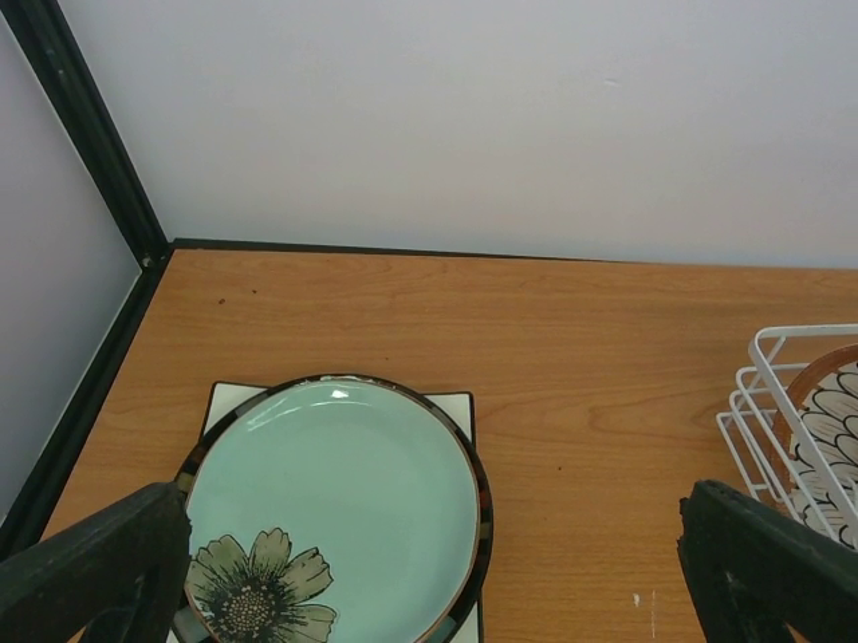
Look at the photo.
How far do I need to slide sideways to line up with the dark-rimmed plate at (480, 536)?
Roughly 3 cm to the right for the dark-rimmed plate at (480, 536).
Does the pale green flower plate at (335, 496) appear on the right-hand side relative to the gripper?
No
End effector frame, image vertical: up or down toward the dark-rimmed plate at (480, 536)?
Move the hand down.
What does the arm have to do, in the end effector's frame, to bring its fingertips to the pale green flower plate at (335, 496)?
In the end effector's own frame, reaching the pale green flower plate at (335, 496) takes a move of 7 cm to the left, 20 cm down and 22 cm forward.
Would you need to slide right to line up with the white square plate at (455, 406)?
Yes
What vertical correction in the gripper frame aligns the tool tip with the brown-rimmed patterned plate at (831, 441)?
In the gripper's frame, the vertical correction needed to align with the brown-rimmed patterned plate at (831, 441) is 16 cm down.
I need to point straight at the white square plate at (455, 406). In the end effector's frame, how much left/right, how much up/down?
The alignment correction needed for the white square plate at (455, 406) in the end effector's frame is 2 cm to the right and 17 cm down.
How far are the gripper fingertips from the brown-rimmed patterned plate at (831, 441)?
40 cm from the fingertips.
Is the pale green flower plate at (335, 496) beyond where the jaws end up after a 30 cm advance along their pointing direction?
No
